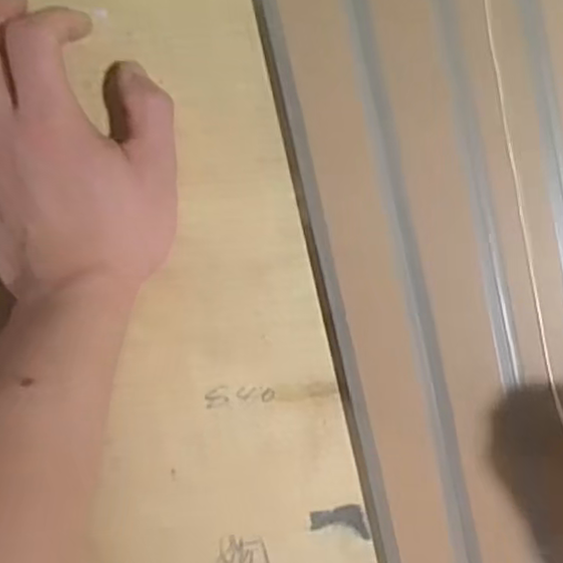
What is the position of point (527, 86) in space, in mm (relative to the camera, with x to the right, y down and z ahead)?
(130, -103, 335)

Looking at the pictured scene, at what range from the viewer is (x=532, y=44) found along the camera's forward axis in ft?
1.091

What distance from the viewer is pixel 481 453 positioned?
0.356 m

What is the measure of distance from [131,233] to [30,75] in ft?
0.272

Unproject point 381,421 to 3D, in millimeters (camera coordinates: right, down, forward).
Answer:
(56, 77, 359)

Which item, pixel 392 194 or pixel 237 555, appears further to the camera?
pixel 237 555

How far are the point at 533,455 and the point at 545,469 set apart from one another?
0.034 feet

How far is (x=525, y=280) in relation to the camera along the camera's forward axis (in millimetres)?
345

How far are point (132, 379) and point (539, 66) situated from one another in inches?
10.78

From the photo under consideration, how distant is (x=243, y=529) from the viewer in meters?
0.383

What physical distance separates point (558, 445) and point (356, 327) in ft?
0.427

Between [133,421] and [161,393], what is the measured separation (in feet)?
0.068

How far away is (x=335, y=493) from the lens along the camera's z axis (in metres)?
0.376

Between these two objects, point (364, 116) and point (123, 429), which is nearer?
point (364, 116)

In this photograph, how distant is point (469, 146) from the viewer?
1.124 feet

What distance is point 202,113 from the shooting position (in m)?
0.365

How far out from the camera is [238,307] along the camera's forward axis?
1.232 feet

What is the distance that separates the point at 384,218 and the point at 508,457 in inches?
5.88

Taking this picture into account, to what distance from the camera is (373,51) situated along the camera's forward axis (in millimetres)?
344

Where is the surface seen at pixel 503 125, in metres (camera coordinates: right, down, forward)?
(0.118, -0.083, 0.338)
